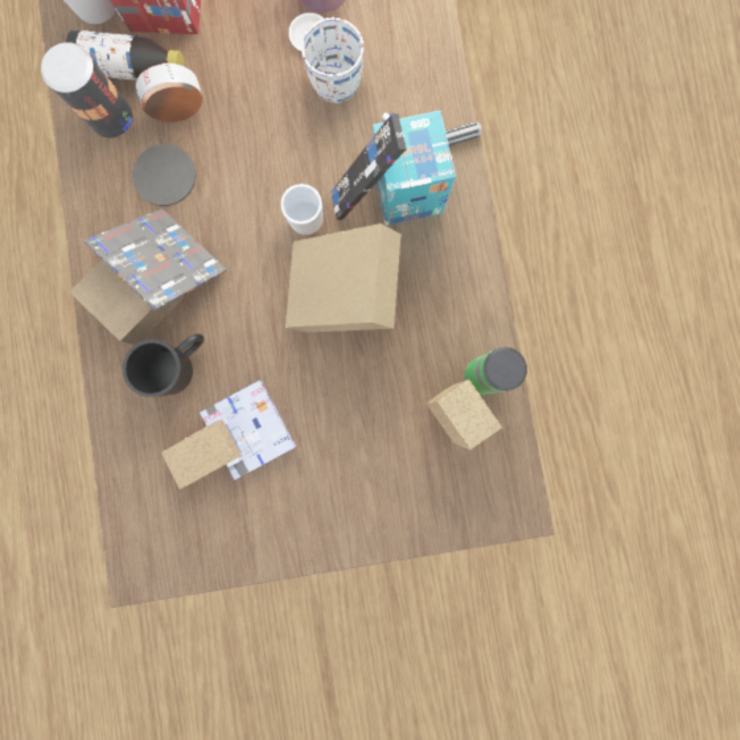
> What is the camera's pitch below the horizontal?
around 86°
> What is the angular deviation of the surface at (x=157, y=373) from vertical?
around 90°
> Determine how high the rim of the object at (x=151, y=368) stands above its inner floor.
around 6.0 centimeters
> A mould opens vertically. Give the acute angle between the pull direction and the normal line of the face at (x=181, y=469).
around 14°
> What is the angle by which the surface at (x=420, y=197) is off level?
around 90°
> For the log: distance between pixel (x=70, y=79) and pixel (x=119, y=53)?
around 11.2 centimeters
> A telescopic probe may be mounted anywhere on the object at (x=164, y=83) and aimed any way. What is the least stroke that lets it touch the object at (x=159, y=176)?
around 3.0 centimeters
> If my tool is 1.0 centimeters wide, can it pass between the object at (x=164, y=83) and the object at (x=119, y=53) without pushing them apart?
yep
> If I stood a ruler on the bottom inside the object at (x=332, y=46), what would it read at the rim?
around 7.3 centimeters
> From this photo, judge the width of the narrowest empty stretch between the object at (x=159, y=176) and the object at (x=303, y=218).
around 14.9 centimeters
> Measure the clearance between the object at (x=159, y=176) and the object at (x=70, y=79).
around 4.0 centimeters
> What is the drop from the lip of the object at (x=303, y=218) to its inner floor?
around 5.2 centimeters
